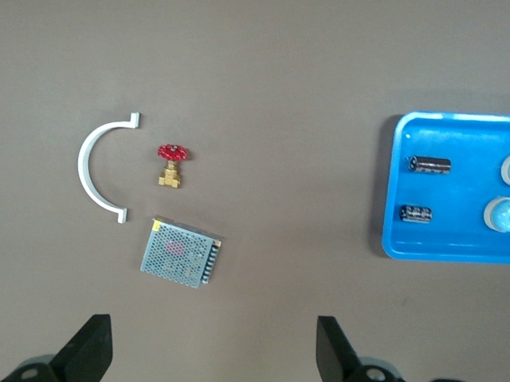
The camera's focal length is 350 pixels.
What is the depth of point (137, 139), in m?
0.631
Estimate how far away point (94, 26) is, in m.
0.600
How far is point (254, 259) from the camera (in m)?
0.667
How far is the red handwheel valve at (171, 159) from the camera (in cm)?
61.5
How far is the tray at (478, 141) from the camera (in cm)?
62.6
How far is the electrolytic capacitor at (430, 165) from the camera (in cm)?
58.0
